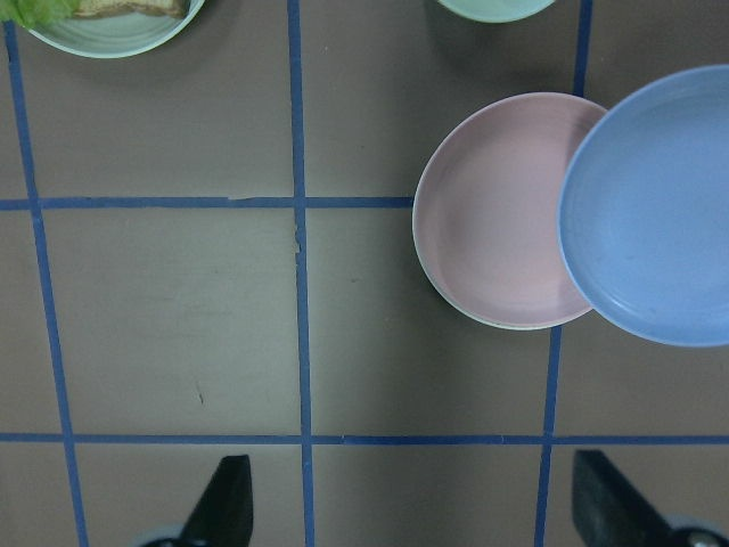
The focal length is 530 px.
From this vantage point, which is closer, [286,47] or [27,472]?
[286,47]

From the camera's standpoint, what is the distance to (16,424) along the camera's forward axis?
0.53 meters

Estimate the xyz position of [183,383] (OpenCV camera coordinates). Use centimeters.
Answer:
(-18.0, 10.6, 51.9)

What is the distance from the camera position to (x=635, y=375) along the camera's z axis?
20.17 inches

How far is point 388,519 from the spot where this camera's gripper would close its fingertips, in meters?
0.44

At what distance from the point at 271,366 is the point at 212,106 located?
24.5 centimetres

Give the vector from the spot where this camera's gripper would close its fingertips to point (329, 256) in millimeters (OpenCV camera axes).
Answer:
(-47, -75, 328)

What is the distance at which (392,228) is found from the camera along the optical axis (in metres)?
0.48

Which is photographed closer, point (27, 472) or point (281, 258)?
point (281, 258)

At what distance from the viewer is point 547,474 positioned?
0.54m

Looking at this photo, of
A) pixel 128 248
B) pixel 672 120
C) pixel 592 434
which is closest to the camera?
pixel 672 120

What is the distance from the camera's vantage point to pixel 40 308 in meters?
0.50

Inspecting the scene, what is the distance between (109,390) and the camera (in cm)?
52.1

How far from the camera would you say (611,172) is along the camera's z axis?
1.388 feet

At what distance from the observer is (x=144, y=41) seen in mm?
436

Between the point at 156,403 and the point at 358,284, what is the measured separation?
235 millimetres

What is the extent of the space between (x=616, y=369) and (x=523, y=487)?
153 mm

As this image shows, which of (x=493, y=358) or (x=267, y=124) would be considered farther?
(x=493, y=358)

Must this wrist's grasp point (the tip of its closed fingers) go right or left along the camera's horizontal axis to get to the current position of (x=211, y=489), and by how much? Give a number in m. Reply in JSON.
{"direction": "left", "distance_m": 0.050}

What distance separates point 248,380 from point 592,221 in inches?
13.60

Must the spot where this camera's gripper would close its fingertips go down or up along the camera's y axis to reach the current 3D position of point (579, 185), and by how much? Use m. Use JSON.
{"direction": "up", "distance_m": 0.130}

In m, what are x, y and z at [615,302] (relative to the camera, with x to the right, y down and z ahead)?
(0.207, 0.022, 0.441)

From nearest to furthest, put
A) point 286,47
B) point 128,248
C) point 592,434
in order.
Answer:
point 286,47
point 128,248
point 592,434

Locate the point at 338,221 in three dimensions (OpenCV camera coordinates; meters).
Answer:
(-0.026, -0.049, 0.481)

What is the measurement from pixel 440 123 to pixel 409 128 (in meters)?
0.03

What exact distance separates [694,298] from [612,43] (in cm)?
22.3

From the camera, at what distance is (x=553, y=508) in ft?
1.79
